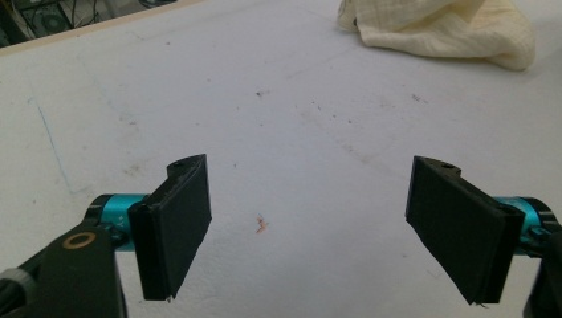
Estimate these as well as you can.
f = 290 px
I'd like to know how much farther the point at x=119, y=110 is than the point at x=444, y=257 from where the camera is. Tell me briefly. 178 mm more distance.
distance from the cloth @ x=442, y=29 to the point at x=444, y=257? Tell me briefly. That's roughly 313 mm.
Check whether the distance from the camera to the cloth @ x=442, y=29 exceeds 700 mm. no
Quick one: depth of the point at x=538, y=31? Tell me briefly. Maybe 352 mm.
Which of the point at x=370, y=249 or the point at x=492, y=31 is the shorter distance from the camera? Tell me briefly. It's the point at x=370, y=249.
